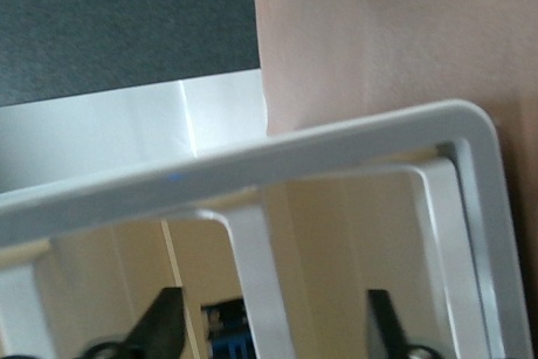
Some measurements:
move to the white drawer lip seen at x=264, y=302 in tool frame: left by 0.001 m, up by 0.021 m and back by 0.029 m
